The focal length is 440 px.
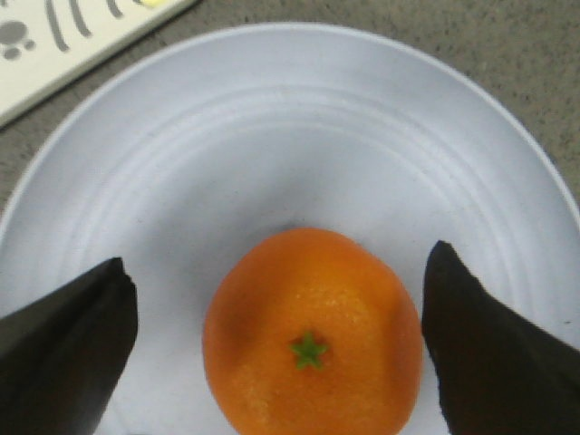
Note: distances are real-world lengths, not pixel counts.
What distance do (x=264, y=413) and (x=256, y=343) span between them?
0.063 feet

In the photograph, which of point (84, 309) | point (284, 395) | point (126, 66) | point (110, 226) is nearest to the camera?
point (84, 309)

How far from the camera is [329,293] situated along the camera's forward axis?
128 millimetres

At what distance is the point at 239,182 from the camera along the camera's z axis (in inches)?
7.74

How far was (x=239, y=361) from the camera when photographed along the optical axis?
0.417 ft

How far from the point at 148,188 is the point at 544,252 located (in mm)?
163

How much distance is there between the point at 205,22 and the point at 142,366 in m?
0.158

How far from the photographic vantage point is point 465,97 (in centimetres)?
17.9

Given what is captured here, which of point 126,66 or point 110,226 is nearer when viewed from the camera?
point 110,226

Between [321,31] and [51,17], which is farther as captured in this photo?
[51,17]

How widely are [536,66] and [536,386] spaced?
0.191 m

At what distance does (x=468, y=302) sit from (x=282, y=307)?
5.5 cm

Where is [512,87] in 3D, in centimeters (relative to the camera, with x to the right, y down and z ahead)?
(10.5, -5.2, 21.2)

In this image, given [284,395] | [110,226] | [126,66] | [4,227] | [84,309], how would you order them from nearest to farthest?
[84,309], [284,395], [4,227], [110,226], [126,66]

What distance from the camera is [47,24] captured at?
0.209 m

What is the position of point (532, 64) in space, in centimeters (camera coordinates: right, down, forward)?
(11.6, -6.4, 21.5)

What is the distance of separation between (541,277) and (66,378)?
17.1cm

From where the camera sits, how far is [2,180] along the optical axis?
0.643 ft

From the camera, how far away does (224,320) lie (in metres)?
0.133

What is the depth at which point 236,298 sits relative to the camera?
0.439 feet

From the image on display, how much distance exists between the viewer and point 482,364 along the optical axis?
83 mm

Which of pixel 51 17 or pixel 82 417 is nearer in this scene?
pixel 82 417

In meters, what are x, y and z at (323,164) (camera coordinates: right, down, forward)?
(0.014, -0.015, 0.198)
